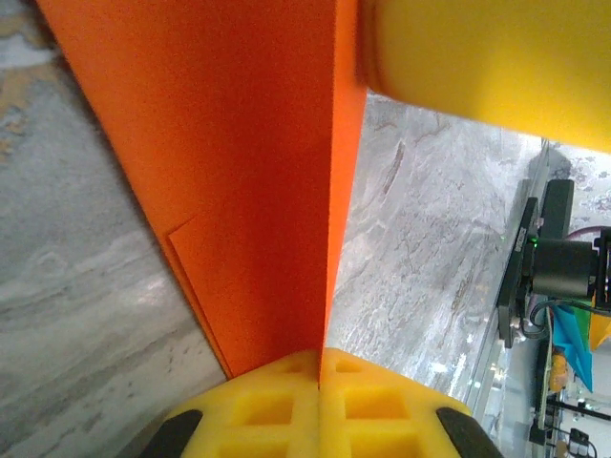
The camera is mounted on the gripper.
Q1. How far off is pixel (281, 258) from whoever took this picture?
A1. I'd estimate 7.8cm.

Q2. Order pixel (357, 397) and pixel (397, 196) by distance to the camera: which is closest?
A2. Closer: pixel (357, 397)

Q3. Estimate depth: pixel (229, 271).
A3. The camera is 7.4cm from pixel (229, 271).

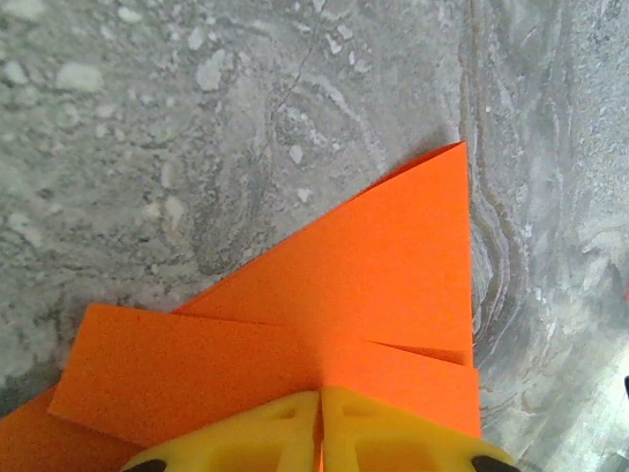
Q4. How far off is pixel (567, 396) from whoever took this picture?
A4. I'd estimate 22.8cm.

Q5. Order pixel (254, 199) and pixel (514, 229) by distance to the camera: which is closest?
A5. Closer: pixel (254, 199)

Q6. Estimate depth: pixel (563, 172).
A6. The camera is 14.0cm from pixel (563, 172).

